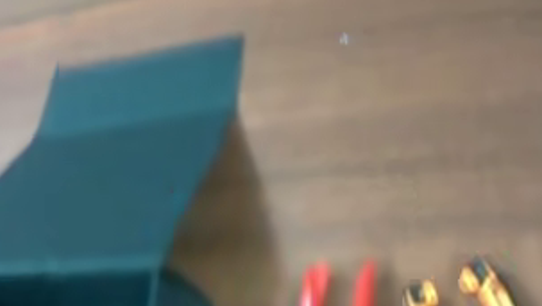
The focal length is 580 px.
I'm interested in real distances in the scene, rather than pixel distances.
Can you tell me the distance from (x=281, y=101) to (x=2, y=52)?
0.340m

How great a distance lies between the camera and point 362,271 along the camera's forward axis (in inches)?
14.75

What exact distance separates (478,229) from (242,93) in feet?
0.731

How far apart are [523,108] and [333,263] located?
0.172m

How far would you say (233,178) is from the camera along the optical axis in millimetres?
452

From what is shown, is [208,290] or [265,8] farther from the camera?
[265,8]

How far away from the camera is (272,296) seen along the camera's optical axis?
394mm

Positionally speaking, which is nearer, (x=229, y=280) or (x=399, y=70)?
(x=229, y=280)

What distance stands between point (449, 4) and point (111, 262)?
327 millimetres

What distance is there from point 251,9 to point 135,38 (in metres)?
0.121

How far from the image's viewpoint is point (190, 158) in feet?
1.510

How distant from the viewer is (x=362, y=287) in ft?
1.185

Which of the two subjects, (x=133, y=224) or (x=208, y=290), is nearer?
(x=133, y=224)

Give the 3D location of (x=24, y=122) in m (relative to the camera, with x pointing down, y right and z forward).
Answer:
(-0.029, -0.236, 0.561)

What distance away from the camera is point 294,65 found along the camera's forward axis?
490mm

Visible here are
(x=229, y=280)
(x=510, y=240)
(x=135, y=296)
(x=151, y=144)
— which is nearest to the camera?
(x=510, y=240)

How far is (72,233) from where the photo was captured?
39.3 cm

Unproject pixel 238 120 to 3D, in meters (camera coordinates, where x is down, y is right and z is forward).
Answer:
(-0.026, -0.026, 0.479)

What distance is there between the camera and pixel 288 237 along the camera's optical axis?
1.352 feet

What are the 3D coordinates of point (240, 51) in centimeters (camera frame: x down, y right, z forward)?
(-9.0, -2.6, 51.8)

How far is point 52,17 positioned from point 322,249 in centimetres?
41.5

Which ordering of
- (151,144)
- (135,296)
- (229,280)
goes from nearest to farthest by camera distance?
1. (135,296)
2. (229,280)
3. (151,144)

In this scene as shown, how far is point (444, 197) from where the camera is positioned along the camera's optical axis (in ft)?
1.279
